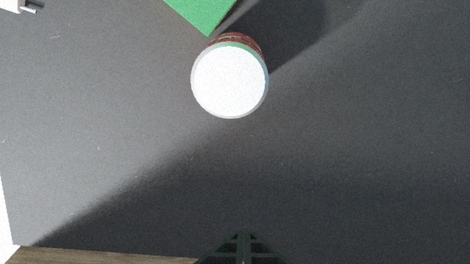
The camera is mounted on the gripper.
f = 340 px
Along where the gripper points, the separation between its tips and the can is 186 millimeters.
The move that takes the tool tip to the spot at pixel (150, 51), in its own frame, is 117 millimeters to the left, 43 millimeters up and 296 millimeters forward.
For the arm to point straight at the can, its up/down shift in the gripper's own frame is 35 millimeters up.
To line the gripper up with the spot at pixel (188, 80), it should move 73 millimeters to the left and 7 millimeters up.
